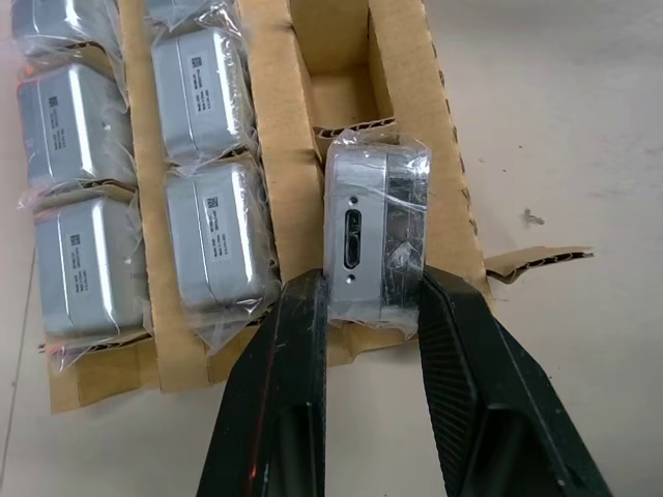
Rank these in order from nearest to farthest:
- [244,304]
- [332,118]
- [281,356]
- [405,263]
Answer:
[281,356], [405,263], [244,304], [332,118]

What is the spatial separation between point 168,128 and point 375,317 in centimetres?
8.3

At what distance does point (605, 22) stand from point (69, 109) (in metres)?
0.201

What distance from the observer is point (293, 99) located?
0.133 m

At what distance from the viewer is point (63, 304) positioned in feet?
0.395

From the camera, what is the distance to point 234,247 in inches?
4.55

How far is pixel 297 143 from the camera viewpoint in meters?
0.130

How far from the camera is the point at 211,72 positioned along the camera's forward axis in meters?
0.124

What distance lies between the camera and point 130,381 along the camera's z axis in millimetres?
145

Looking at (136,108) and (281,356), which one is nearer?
(281,356)

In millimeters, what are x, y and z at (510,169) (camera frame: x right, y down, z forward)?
(69, -31, 159)

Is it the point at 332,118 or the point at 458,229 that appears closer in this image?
the point at 458,229

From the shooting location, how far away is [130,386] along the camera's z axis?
0.145 m

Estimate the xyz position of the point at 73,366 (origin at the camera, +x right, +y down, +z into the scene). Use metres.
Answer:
(-0.082, 0.037, 0.129)

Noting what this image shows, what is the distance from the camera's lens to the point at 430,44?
0.132 metres

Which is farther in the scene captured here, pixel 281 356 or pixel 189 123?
pixel 189 123

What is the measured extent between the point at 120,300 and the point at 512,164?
0.480ft

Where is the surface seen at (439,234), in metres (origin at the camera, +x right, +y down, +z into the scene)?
(0.031, -0.004, 0.119)

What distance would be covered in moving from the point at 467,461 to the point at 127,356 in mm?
123

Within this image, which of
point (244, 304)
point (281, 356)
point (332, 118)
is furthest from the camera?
point (332, 118)

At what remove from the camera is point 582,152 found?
0.157 metres

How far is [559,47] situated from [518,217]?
7.3 cm
